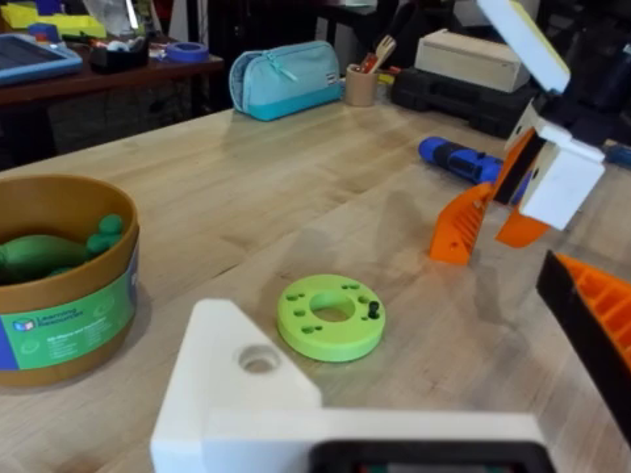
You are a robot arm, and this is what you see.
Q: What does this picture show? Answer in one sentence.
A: A light wooden table holds a lime-green disc with holes, a brown pot with green items inside, a teal pouch and a blue tool, with white, orange and black gripper parts in the foreground and at the right.
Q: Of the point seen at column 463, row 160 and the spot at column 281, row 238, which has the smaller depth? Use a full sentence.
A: Looking at the point seen at column 463, row 160 and the spot at column 281, row 238, what sits nearer the lens is the spot at column 281, row 238.
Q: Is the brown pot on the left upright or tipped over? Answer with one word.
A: Upright
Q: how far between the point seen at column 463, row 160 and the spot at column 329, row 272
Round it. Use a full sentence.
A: In the real scene, the point seen at column 463, row 160 and the spot at column 329, row 272 are separated by 29 cm, point to point.
